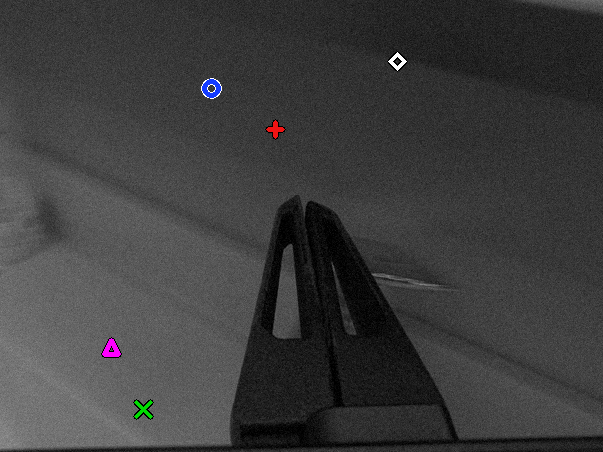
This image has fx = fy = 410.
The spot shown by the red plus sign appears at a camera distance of 26.8 cm.
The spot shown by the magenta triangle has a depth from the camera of 31.1 cm.
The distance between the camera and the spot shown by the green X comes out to 27.5 cm.
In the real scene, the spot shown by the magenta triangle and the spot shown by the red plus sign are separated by 21.3 cm, point to point.
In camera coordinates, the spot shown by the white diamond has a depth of 21.9 cm.
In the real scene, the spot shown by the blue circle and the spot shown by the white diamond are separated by 12.7 cm, point to point.
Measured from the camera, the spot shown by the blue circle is 27.6 cm away.
